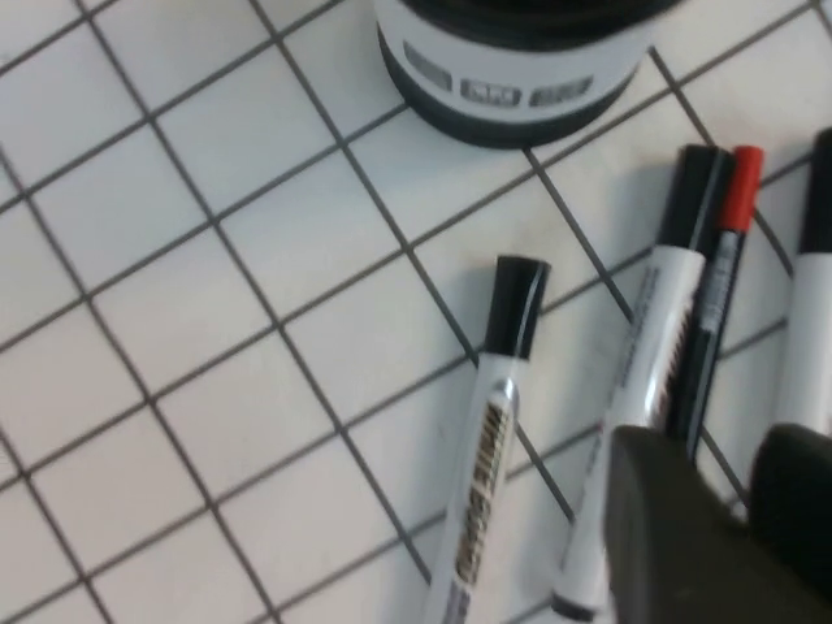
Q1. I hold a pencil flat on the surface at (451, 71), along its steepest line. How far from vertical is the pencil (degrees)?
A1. 1

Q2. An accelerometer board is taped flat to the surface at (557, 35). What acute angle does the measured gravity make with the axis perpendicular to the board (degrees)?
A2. 83

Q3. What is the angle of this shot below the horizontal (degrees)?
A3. 85

